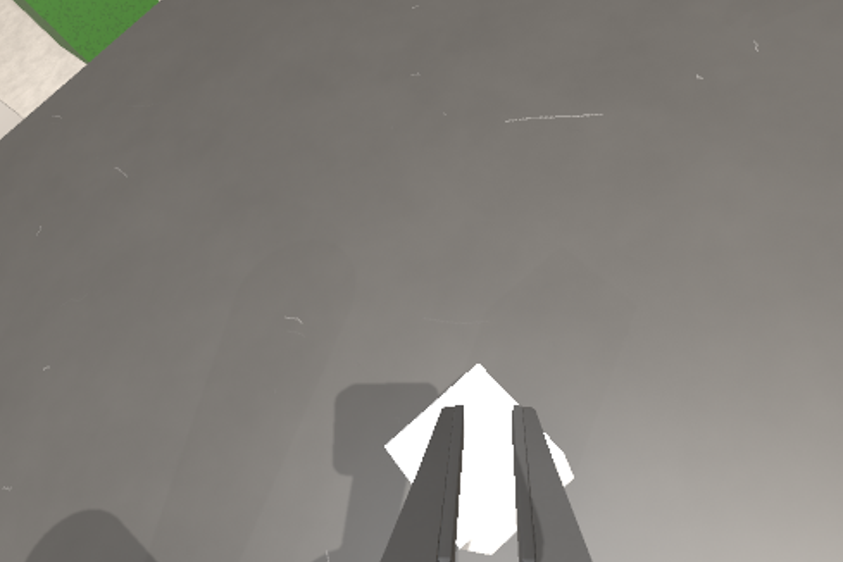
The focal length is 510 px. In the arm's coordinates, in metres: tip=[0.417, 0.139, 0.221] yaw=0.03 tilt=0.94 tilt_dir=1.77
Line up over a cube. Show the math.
Cube: pixel (480, 459)
Where the gripper would land, going straight down: (562, 509)
Offset right in the image ≈ -0.025 m
Offset up in the image ≈ 0.012 m
Image right, in the arm's axes = (cos(yaw), sin(yaw)) = (cos(0.03), sin(0.03)) = (1.000, 0.030)
Image up, in the arm's axes = (-sin(yaw), cos(yaw)) = (-0.030, 1.000)
Move = offset right × image right + offset up × image up = -0.025 × (1.000, 0.030) + 0.012 × (-0.030, 1.000) = (-0.025, 0.011) m
Goal = tip + move = (0.417, 0.139) + (-0.025, 0.011) = (0.392, 0.150) m
Length of the move = √((-0.025)² + 0.011²) = 0.027 m
Lined up already (within 0.02 m)? 0.027 ≥ 0.02, so no
